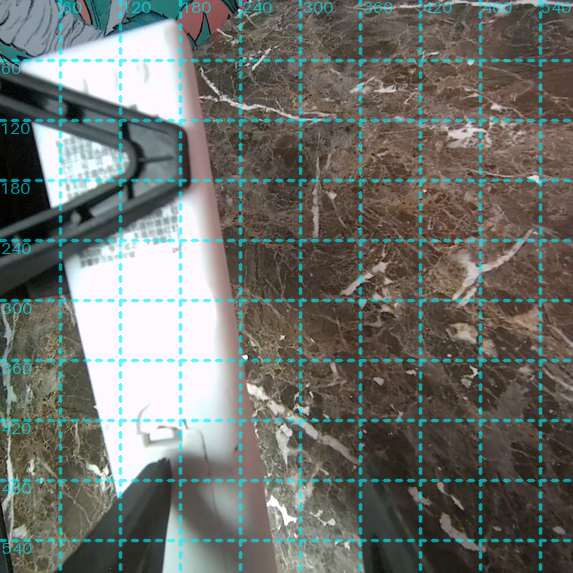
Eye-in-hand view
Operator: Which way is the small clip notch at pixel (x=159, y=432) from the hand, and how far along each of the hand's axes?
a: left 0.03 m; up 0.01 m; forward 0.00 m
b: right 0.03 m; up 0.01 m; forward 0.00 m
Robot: a: left 0.03 m; up 0.01 m; forward 0.00 m
